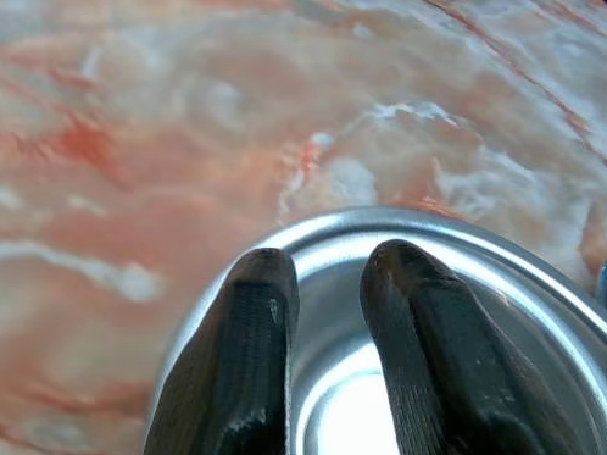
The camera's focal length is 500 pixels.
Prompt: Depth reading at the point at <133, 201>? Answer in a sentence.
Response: The estimated depth of the point at <133, 201> from the camera is 20.6 centimetres.

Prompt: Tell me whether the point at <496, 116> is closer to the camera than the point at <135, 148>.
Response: no

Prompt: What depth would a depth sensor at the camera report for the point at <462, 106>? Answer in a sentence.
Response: The photo places the point at <462, 106> at a depth of 33.4 centimetres.

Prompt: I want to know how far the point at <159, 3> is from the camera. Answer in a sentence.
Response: Relative to the camera, the point at <159, 3> sits at a depth of 31.6 centimetres.

